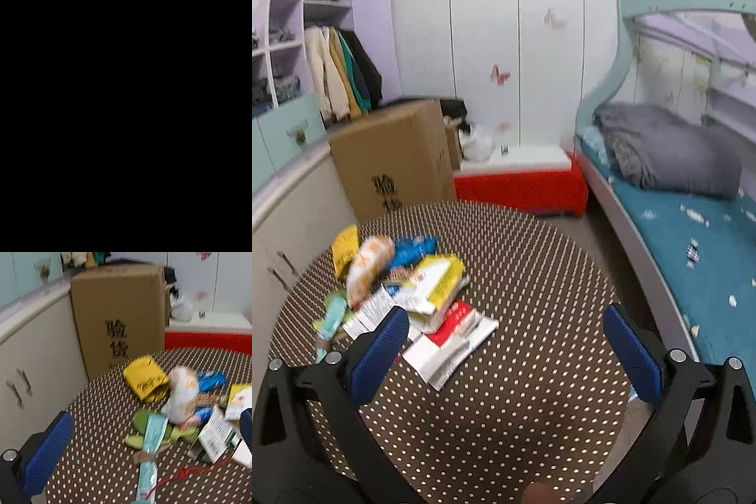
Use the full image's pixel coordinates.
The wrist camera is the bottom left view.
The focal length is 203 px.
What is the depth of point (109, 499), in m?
0.216
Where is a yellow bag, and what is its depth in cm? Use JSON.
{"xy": [145, 382], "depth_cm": 37.0}
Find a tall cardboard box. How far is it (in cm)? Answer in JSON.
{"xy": [118, 318], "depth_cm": 96.0}
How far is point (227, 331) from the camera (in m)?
1.384
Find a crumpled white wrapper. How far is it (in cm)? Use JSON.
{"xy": [181, 394], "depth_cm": 30.6}
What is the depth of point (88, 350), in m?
1.076
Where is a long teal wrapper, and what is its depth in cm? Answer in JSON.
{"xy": [151, 460], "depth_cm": 25.0}
